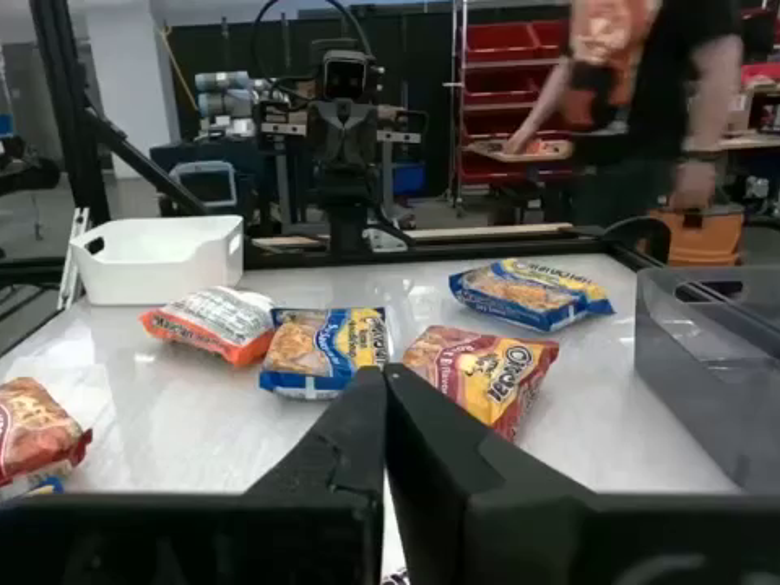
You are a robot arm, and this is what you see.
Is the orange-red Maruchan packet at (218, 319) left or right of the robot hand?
left
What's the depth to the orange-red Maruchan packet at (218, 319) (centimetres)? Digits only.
49
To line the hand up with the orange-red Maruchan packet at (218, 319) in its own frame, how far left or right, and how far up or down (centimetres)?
11 left, 14 down
